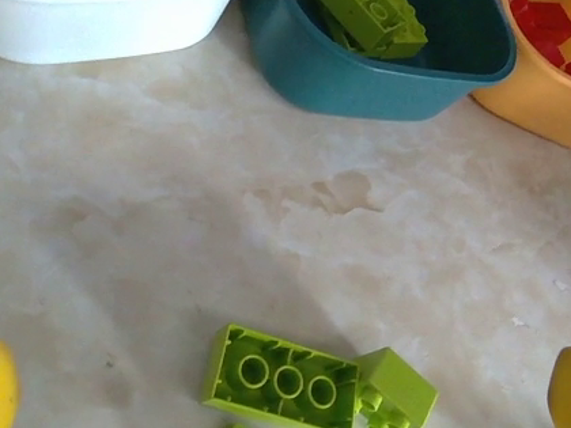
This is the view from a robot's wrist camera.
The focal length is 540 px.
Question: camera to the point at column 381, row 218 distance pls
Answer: around 31.2 centimetres

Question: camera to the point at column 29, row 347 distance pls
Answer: around 21.4 centimetres

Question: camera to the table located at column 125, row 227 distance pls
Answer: around 24.9 centimetres

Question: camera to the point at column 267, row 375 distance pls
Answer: around 22.6 centimetres

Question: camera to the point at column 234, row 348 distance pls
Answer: around 23.2 centimetres

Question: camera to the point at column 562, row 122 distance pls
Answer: around 37.5 centimetres

